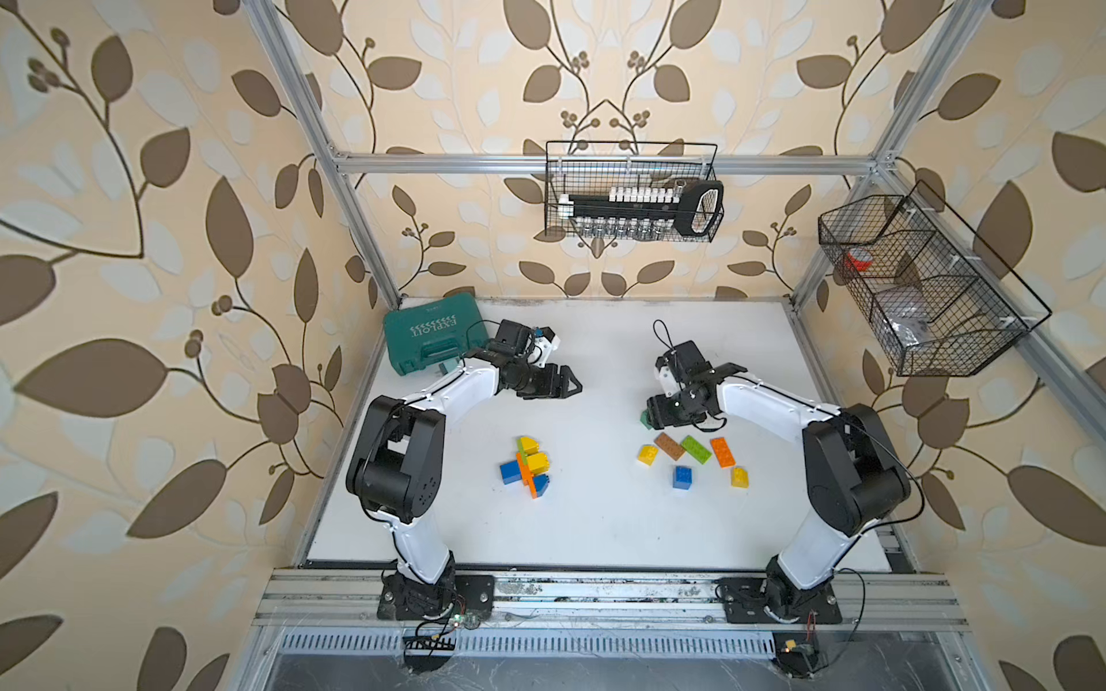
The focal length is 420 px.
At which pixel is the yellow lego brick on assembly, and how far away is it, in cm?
(538, 463), 89.6 cm
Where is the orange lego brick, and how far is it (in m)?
(528, 477), 0.874 m
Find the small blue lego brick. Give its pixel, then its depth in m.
(511, 472), 0.887 m
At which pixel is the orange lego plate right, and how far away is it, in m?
(725, 457), 0.922 m
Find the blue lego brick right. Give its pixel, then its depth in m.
(681, 475), 0.868 m
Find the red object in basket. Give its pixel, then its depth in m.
(856, 258), 0.888 m
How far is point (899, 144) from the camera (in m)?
0.882
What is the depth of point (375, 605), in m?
0.745
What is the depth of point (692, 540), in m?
0.833
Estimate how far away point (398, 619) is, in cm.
73.0
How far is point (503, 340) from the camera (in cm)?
76.2
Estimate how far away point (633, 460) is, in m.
0.927
